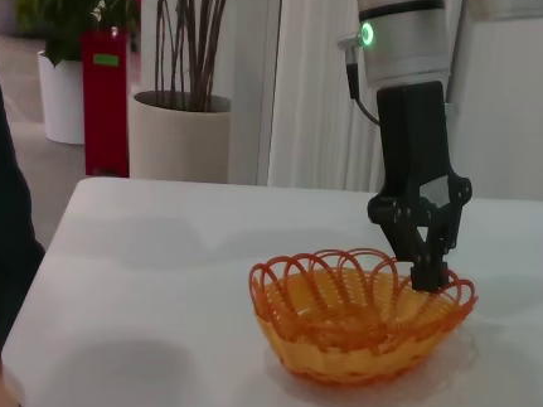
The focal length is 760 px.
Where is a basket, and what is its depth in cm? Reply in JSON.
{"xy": [352, 343], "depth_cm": 43.2}
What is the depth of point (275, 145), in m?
2.034
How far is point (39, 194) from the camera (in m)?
2.930
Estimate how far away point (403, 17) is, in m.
0.457
